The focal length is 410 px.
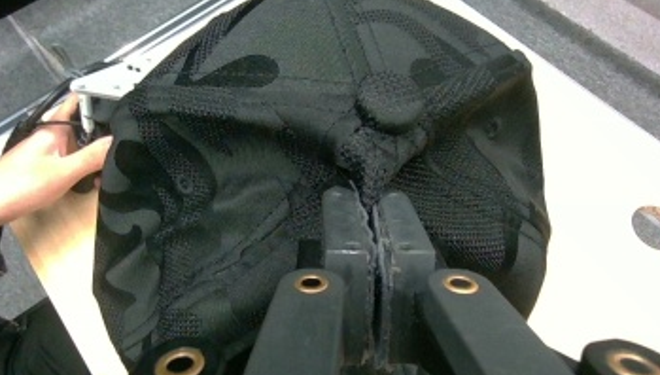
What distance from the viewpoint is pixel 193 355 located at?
5.9 cm

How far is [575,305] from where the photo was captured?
398 mm

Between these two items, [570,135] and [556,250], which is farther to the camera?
[570,135]

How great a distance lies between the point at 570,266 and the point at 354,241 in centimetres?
41.1

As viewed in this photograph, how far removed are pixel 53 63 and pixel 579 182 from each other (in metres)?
1.446

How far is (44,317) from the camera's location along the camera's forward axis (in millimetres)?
480

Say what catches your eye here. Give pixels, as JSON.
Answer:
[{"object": "top button", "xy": [390, 103]}]

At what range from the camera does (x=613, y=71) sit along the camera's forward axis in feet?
3.983

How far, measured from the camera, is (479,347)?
0.057 meters

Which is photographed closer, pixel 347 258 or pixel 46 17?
pixel 347 258

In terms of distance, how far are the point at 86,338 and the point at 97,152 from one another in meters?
0.181

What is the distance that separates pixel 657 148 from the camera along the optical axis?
0.469 m

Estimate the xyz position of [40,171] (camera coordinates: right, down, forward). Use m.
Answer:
(-0.246, -0.014, 0.345)

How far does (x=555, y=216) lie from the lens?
43.5 cm

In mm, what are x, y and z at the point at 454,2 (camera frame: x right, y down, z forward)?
(170, -252, 563)

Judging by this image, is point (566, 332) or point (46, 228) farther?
point (46, 228)

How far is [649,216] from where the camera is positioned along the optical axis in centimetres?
43.5

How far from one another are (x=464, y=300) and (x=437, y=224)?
6.2cm
